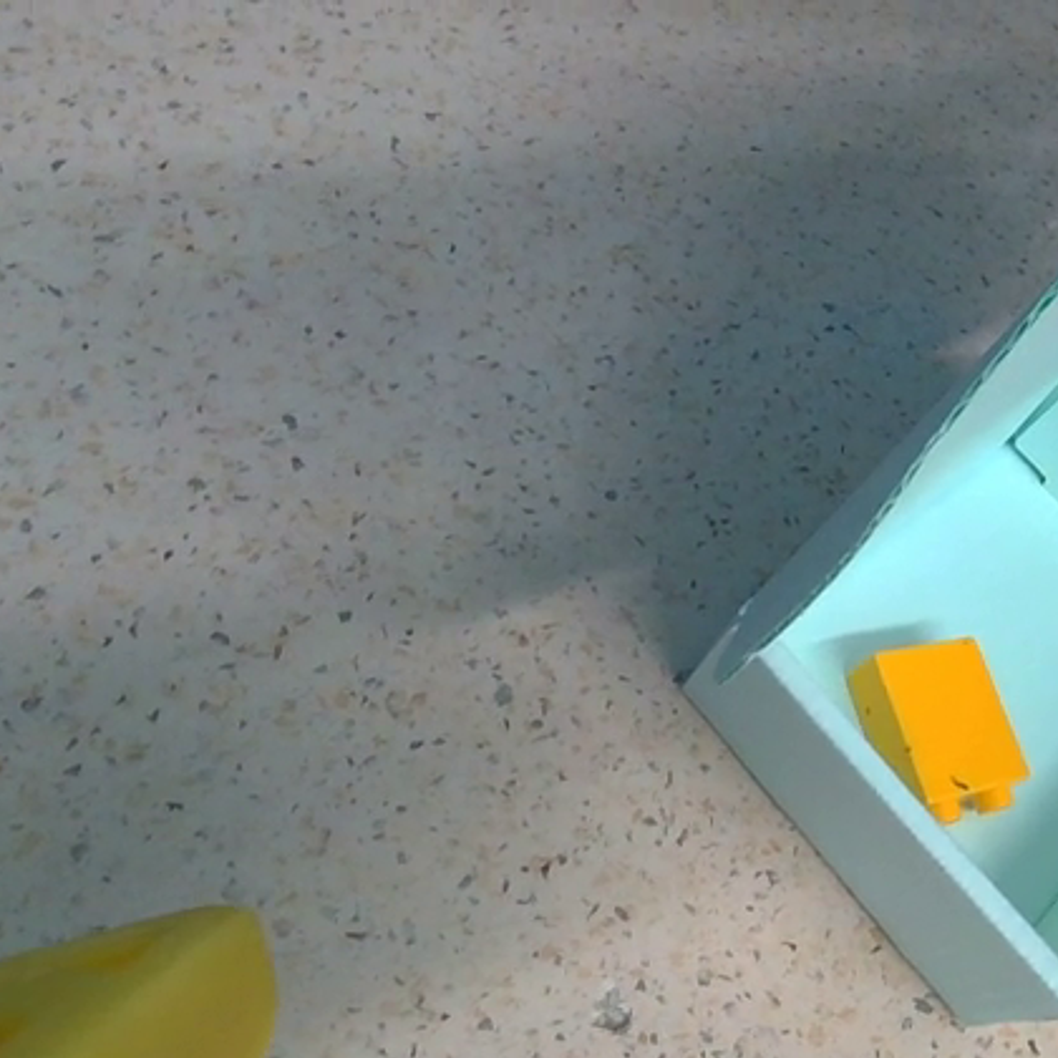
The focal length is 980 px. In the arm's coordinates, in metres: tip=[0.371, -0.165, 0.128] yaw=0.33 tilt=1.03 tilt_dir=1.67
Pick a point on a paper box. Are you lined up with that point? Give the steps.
Paper box: pixel (1044, 527)
Spot straight below the gripper: (485, 1055)
Gap right in the picture: about 0.155 m
Gap up in the picture: about 0.152 m
Picture right, in the arm's axes = (cos(yaw), sin(yaw)) = (cos(0.33), sin(0.33)) = (0.946, 0.324)
Picture up, in the arm's axes = (-sin(yaw), cos(yaw)) = (-0.324, 0.946)
Move = gap right * picture right + gap up * picture up = 0.155 * (0.946, 0.324) + 0.152 * (-0.324, 0.946) = (0.097, 0.194) m
New position = tip + move = (0.371, -0.165) + (0.097, 0.194) = (0.468, 0.029) m
Length of the move = sqrt(0.097^2 + 0.194^2) = 0.217 m
Lined up (within 0.02 m)? 0.217 >= 0.02, so no
